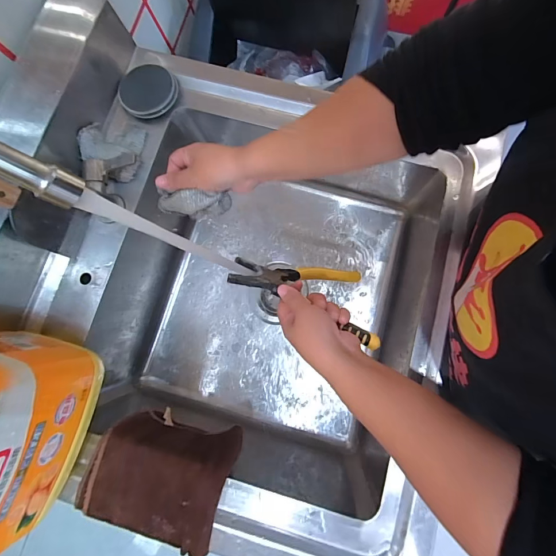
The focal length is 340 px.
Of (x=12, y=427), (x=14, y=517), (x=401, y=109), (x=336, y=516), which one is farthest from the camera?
(x=336, y=516)

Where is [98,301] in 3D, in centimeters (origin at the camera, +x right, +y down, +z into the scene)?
(-23.7, 2.5, 48.6)

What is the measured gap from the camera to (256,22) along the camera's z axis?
583 millimetres

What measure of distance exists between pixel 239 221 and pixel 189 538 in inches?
18.44

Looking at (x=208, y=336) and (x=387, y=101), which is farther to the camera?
(x=208, y=336)

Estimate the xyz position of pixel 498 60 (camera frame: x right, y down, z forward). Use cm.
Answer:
(16.5, -16.3, 22.1)

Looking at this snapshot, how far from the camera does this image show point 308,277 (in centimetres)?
46.7

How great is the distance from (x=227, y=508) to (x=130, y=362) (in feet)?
0.996

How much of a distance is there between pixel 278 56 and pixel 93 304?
1.965ft

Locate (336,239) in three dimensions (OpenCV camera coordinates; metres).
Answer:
(0.119, -0.081, 0.654)

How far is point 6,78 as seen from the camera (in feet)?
1.254

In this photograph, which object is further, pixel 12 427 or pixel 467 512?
pixel 12 427

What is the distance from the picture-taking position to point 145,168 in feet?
1.592

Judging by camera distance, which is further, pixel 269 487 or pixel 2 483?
pixel 269 487

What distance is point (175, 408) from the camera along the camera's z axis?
24.94 inches

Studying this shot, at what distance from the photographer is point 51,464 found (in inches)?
15.51

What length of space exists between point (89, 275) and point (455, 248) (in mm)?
491

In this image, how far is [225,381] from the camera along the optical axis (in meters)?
0.652

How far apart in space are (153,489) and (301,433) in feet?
0.853

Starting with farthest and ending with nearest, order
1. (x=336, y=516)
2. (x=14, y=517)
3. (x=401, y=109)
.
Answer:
(x=336, y=516) → (x=14, y=517) → (x=401, y=109)

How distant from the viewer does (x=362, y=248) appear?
645 mm

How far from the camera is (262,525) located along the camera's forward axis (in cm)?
43.2

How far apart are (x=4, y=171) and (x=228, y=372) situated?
0.510m
